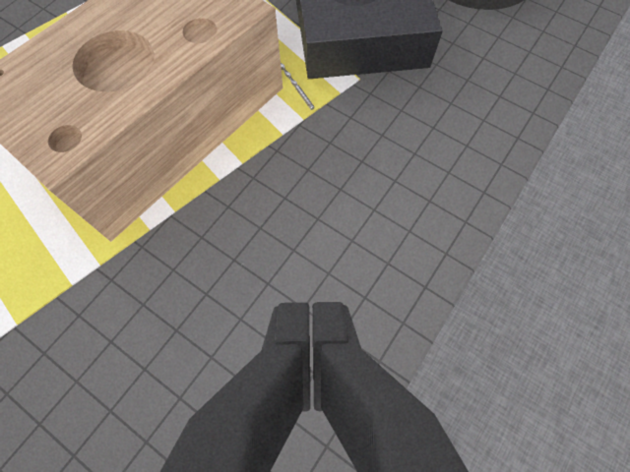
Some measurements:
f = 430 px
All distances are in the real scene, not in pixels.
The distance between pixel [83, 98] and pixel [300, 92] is 145 millimetres.
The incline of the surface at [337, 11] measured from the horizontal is 0°.
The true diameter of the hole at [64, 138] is 17 millimetres.
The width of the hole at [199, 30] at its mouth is 20 millimetres.
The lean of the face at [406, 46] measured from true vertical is 0°.
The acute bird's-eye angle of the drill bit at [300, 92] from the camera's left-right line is 59°.
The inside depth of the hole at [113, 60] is 12 millimetres.
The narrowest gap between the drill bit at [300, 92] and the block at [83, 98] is 7 millimetres.
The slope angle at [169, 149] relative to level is 90°.
